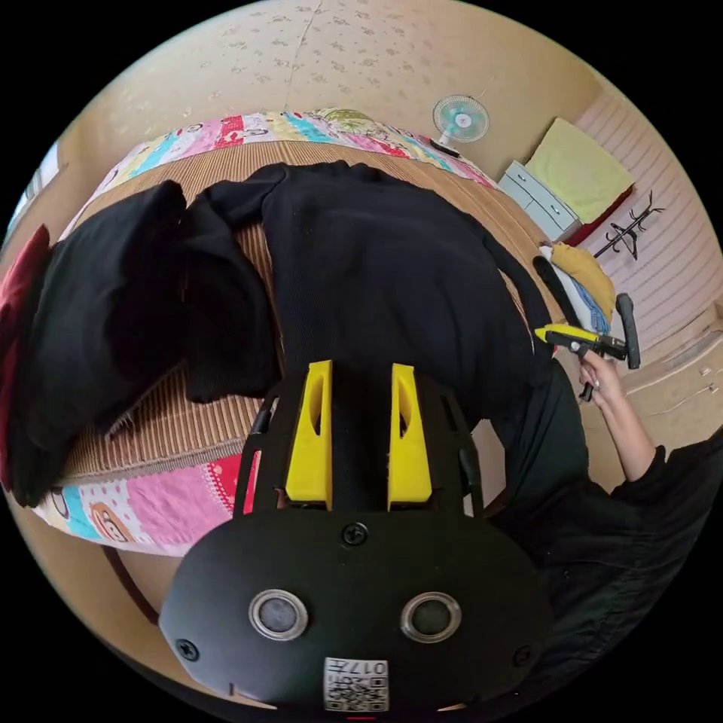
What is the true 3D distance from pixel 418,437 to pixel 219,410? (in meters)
Measured point to point, pixel 418,437 and pixel 219,410 are 0.184 m apart.
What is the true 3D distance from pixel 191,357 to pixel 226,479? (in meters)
Measured point to point, pixel 191,357 and pixel 226,479 are 0.116 m apart.
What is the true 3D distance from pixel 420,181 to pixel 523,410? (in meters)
Measured point to point, pixel 420,181 and pixel 523,410 are 0.746 m apart.
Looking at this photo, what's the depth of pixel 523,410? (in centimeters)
From the lens, pixel 523,410 is about 41.5 cm away.
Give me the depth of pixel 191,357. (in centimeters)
Along the camera's viewing axis, pixel 191,357 is 15.9 cm out.
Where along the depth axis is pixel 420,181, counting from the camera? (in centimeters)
The range from the camera to pixel 420,181 is 52.1 cm.
